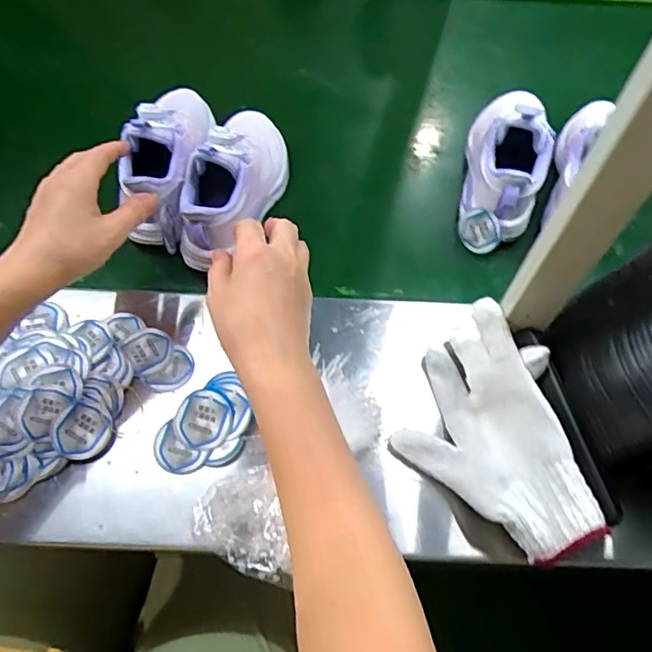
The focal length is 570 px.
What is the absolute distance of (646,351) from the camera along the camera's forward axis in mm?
406

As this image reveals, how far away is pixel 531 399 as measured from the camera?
0.454 meters

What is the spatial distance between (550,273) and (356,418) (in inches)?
7.57

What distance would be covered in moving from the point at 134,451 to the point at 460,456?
0.879ft

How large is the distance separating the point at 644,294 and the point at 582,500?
6.23 inches

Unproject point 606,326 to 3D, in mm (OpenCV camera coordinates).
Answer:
(219, 0, 446)

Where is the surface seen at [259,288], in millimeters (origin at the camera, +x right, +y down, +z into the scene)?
(-44, -24, 372)

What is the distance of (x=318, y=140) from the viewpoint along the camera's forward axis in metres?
0.722

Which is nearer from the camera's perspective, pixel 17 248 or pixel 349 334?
pixel 17 248

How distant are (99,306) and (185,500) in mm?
206

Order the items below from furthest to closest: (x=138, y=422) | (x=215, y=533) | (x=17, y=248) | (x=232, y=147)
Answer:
(x=232, y=147) > (x=138, y=422) > (x=215, y=533) > (x=17, y=248)

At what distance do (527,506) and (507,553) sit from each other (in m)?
0.045

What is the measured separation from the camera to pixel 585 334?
18.12 inches

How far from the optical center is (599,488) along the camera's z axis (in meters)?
0.411

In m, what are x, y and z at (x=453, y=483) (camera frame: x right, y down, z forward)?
(0.103, 0.128, 0.461)

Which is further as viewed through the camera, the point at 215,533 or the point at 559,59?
the point at 559,59

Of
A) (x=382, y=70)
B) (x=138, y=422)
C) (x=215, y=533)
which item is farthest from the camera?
(x=382, y=70)

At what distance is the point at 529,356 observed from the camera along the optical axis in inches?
17.84

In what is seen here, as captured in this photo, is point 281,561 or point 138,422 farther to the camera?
point 138,422

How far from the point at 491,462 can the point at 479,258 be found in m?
0.260

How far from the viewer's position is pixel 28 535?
0.437m

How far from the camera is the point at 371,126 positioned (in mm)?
732

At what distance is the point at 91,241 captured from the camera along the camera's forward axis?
40.5cm
